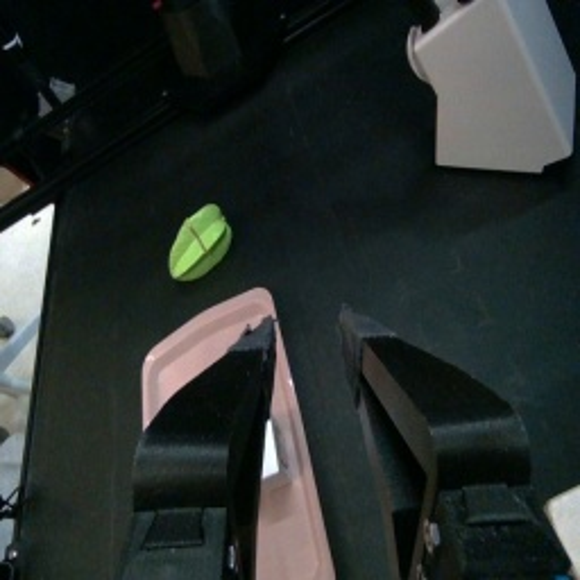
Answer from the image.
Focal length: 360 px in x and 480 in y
Which of the two, the spot at pixel (322, 39) or the spot at pixel (440, 177), is further from the camera?
Answer:
spot at pixel (322, 39)
Need depth of the spot at pixel (309, 497) from the camera. Measure in centimetres. Digits only.
Answer:
27
Tell me the distance from the viewpoint to the spot at pixel (327, 139). Measure in centimetres. Digits only.
Answer:
42
Is the spot at pixel (78, 132) at less than 84 centimetres from the camera? Reply YES or NO.
Answer:
YES
How far back from the lens is the spot at pixel (236, 300)? Measure in centimetres. Digits only.
Answer:
35
What's the camera depth reading for the spot at pixel (41, 445)? Measure in centimetres. Digits only.
Answer:
37
In three-dimensional space, how far apart are the spot at pixel (327, 139) and the spot at pixel (322, 39)? Measure in centimetres. Digits only.
Answer:
16
